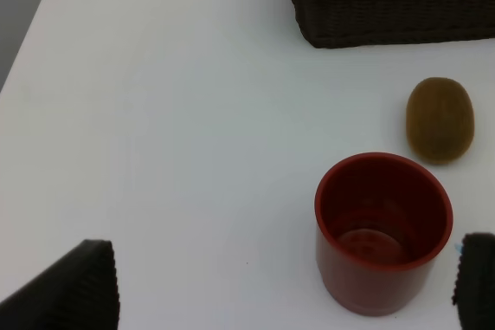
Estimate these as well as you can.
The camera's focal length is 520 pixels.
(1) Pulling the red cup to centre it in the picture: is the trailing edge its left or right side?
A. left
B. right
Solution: B
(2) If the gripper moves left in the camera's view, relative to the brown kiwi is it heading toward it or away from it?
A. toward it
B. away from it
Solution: B
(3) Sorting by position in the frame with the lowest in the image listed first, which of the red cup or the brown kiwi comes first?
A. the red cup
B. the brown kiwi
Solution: A
